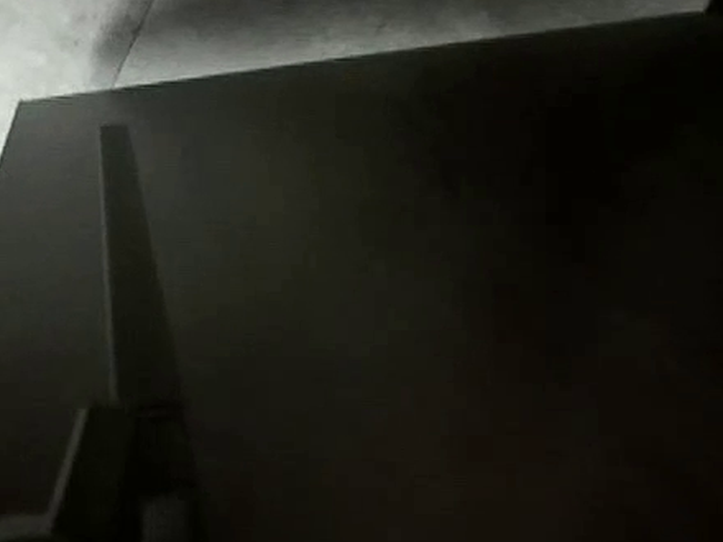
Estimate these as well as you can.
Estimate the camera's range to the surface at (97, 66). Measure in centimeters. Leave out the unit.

76.7

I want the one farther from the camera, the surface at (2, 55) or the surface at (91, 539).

surface at (2, 55)

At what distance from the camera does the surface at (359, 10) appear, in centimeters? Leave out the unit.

79.4

